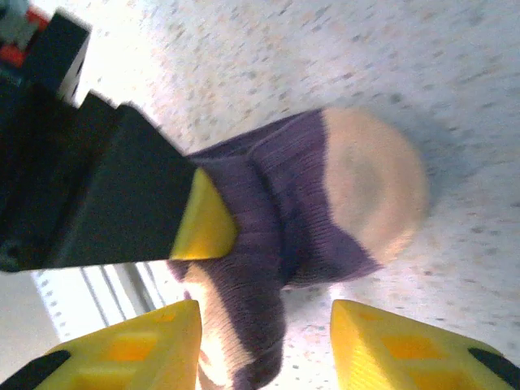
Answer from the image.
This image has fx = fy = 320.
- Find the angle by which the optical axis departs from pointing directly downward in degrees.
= 31
